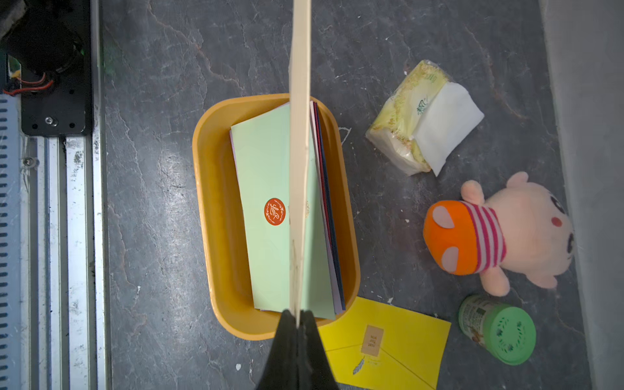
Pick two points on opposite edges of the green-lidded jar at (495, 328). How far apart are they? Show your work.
True size ~ 6.3 cm
Edge pixels: (482, 347), (513, 306)
Size in the image = sqrt((513 - 482)**2 + (347 - 306)**2) = 51 px
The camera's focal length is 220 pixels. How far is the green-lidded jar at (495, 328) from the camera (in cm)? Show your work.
Depth = focal length * true size / size in the image = 220 * 6.3 / 51 = 27.2 cm
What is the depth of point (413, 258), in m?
0.327
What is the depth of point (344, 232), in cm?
25.0
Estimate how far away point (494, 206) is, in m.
0.286
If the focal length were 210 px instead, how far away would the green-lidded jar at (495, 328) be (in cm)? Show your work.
Depth = focal length * true size / size in the image = 210 * 6.3 / 51 = 25.9 cm
